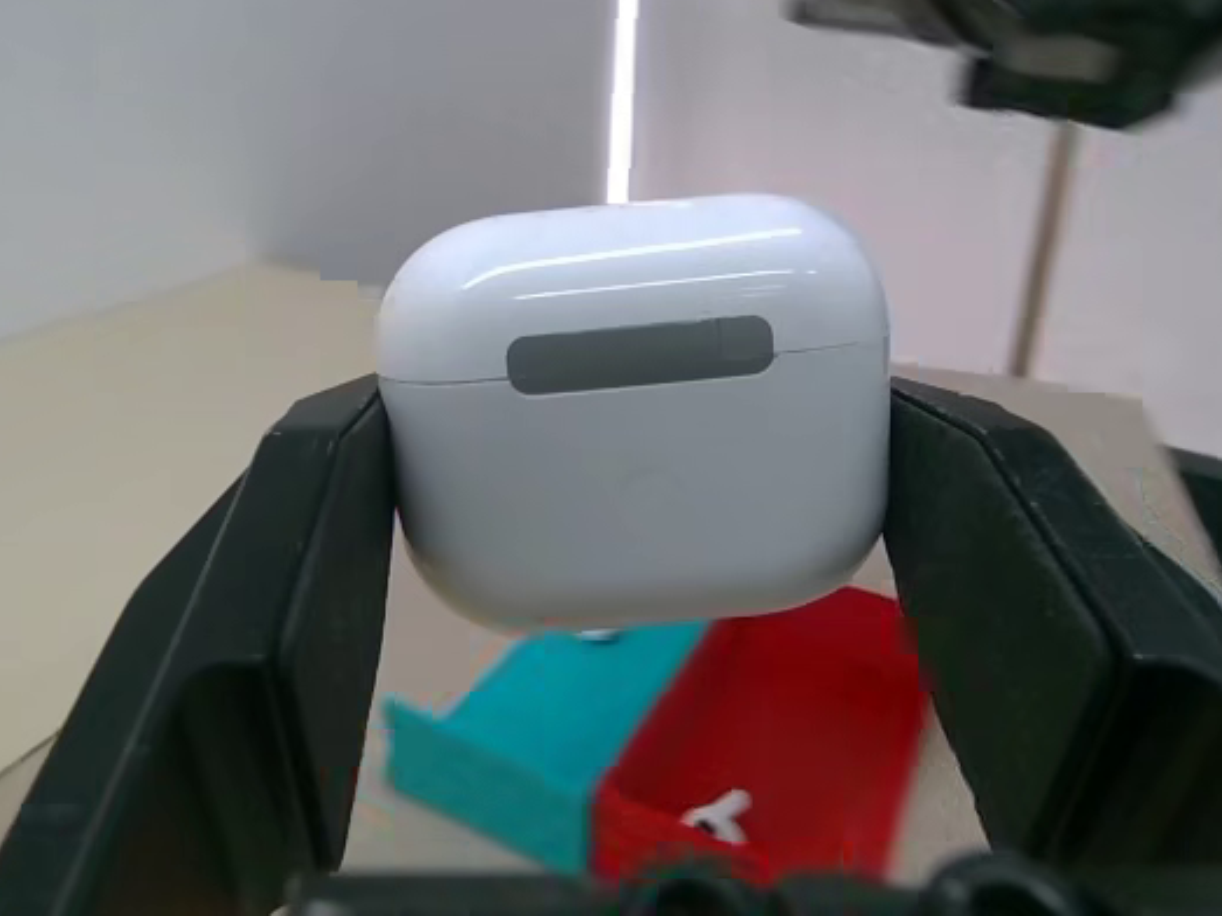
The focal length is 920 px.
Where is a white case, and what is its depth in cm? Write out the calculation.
Pixel: (634, 396)
Edges: (394, 434), (887, 392)
Span in the image = √((887 - 394)² + (434 - 392)²) = 495 px
True span ≈ 4.9 cm
Depth = focal length · true span / span in the image = 920 · 4.9 / 495 = 9.1 cm
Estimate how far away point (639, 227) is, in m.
0.091
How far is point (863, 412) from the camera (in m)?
0.090
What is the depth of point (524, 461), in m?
0.089
